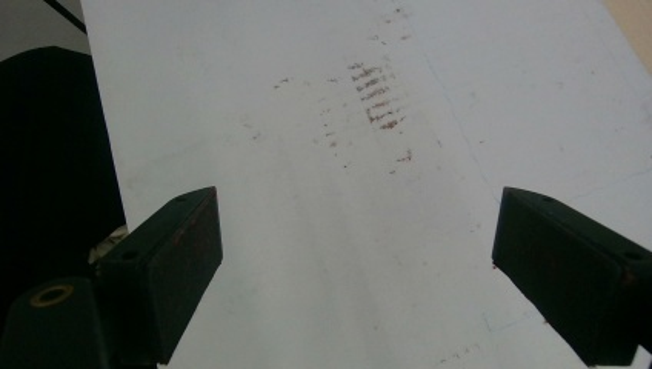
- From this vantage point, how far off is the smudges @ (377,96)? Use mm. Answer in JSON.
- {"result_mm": 310}
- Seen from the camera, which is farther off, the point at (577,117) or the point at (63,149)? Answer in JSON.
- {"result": "point at (63,149)"}
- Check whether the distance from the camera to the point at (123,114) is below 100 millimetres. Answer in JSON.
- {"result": false}
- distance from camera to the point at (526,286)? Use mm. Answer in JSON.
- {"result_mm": 85}
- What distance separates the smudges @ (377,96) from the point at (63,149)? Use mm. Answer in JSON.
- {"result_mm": 370}
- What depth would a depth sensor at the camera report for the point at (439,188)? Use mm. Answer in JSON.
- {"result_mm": 291}
